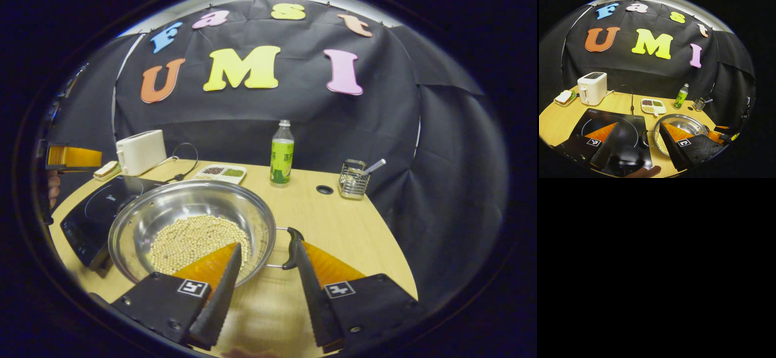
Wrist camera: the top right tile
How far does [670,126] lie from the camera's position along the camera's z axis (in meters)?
0.13

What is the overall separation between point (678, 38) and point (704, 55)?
0.37 metres

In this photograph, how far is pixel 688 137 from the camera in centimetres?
8.6

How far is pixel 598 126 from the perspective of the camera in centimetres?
18.8

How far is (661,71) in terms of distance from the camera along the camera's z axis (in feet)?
2.20

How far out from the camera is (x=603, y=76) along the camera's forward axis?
0.38 metres

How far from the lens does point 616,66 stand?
0.56m

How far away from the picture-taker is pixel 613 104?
395mm

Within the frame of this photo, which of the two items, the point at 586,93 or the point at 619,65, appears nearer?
the point at 586,93

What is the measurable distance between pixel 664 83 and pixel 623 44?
52.6cm

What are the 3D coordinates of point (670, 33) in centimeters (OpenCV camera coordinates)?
(15.5, -56.9, 54.4)

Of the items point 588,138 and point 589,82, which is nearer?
point 588,138

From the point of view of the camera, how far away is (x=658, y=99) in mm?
577

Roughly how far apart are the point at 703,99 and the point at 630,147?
0.64 metres

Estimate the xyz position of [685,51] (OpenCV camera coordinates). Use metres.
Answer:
(0.287, -0.398, 0.651)

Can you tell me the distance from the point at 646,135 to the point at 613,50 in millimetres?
674

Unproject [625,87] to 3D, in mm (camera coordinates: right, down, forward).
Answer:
(-276, -12, 634)

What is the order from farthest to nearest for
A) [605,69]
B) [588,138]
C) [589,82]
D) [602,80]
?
[605,69] > [602,80] > [589,82] > [588,138]

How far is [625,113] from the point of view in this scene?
0.36 m

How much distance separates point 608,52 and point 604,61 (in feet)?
0.29

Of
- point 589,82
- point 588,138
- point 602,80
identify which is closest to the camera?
point 588,138

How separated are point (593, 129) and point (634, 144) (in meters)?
0.15

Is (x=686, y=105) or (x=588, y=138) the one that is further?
(x=686, y=105)
